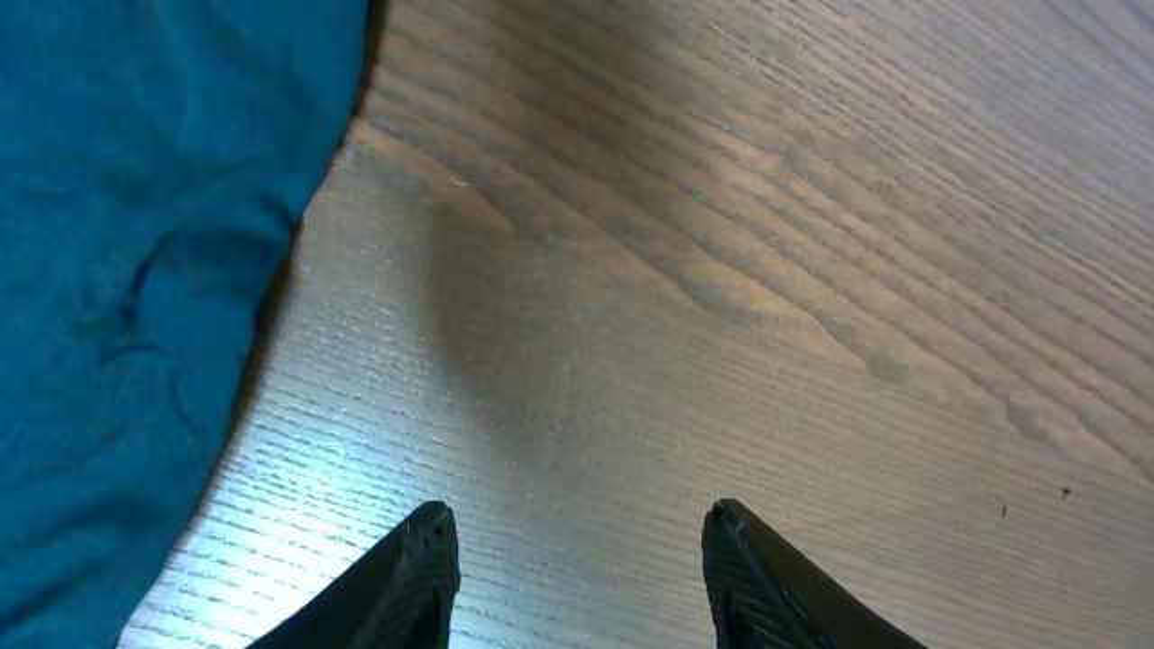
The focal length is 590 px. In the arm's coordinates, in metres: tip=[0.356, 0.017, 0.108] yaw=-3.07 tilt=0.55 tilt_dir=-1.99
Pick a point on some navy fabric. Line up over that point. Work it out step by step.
Navy fabric: pixel (177, 100)
Going straight down, the gripper lands at: (487, 425)
Error right in the image ≈ -0.091 m
Error up in the image ≈ 0.098 m
Image right, in the arm's axes = (cos(yaw), sin(yaw)) = (cos(-3.07), sin(-3.07)) = (-0.997, -0.072)
Image up, in the arm's axes = (-sin(yaw), cos(yaw)) = (0.072, -0.997)
Move = error right · image right + error up · image up = -0.091 · (-0.997, -0.072) + 0.098 · (0.072, -0.997) = (0.098, -0.091) m
Target = tip + move = (0.356, 0.017) + (0.098, -0.091) = (0.454, -0.074) m
Distance to move = √(0.098² + (-0.091)²) = 0.134 m
Lined up already (within 0.02 m)? 0.134 ≥ 0.02, so no
